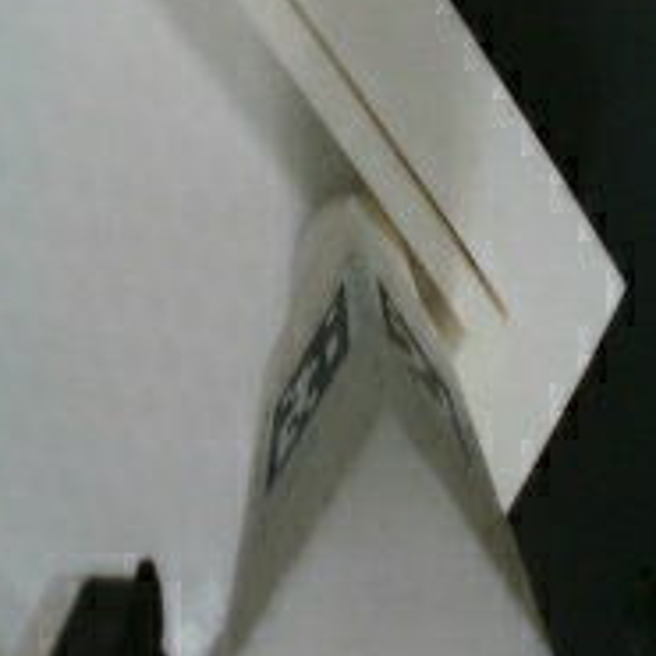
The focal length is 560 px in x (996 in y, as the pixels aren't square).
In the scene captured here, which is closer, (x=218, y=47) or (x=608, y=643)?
(x=218, y=47)

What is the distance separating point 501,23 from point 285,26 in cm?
6.1

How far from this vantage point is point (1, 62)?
142 mm

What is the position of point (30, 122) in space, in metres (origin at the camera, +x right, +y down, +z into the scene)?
(-0.075, -0.029, 0.145)

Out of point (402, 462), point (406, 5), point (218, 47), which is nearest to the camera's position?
point (402, 462)

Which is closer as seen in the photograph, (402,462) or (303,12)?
(402,462)

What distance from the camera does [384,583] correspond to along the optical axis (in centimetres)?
6.8

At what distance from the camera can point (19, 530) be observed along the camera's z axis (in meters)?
0.17

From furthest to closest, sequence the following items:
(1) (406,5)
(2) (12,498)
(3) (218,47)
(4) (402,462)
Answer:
(2) (12,498) > (3) (218,47) > (1) (406,5) > (4) (402,462)

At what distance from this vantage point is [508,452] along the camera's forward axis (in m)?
0.14

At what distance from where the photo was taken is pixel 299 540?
0.07 meters

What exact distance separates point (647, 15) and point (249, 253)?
11.1 centimetres

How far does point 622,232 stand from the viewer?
6.04 inches

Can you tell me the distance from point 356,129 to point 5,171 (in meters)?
0.09

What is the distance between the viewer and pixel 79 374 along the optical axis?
15.7 centimetres

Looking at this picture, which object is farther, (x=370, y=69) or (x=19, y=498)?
(x=19, y=498)

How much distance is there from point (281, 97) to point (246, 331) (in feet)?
0.12

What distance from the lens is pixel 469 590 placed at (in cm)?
6.8

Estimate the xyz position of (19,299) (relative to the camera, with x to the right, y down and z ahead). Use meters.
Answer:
(-0.081, -0.004, 0.153)

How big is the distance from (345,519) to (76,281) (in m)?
0.11

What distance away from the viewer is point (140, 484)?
0.16 m

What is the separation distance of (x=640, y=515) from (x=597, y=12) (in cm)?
8.7

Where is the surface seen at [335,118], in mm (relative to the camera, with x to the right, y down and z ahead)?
(2, -25, 120)
